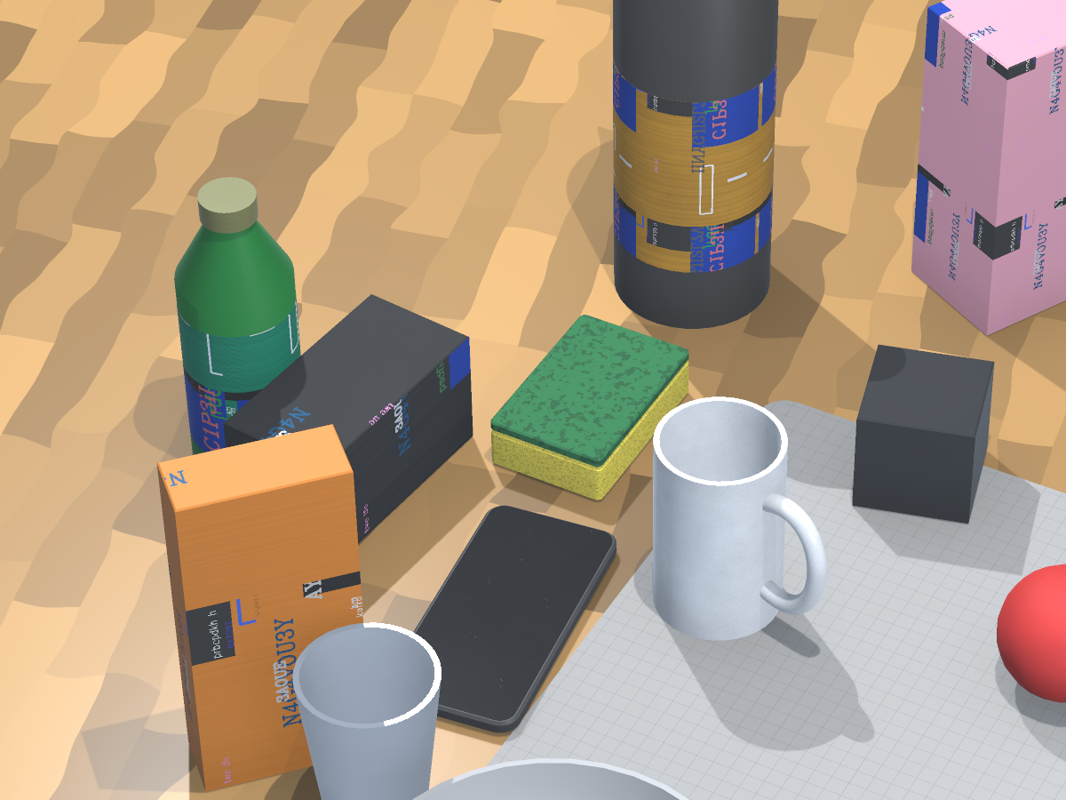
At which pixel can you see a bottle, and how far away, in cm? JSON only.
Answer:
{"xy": [232, 309], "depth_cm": 187.8}

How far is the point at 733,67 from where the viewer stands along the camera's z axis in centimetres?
193.4

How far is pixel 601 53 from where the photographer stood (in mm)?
2246

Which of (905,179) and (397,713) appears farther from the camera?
(905,179)

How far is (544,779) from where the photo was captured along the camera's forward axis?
67.68 inches

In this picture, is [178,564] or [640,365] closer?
[178,564]

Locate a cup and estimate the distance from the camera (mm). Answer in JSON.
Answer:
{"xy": [369, 711], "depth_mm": 1767}

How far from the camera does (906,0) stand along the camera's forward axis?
7.490ft

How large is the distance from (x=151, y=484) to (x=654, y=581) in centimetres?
28.2

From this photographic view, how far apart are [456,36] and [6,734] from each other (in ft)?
2.060

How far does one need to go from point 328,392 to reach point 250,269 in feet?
0.254

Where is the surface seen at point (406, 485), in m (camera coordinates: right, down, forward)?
(-0.067, 0.045, 1.937)

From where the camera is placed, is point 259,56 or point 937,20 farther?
point 259,56

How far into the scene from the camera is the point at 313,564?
1.712 meters

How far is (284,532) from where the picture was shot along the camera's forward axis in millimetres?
1694

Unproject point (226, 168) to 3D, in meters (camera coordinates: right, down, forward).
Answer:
(-0.180, -0.136, 2.165)

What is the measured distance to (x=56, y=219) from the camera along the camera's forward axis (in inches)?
83.90

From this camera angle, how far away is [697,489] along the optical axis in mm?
1793

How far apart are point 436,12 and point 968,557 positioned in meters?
0.575
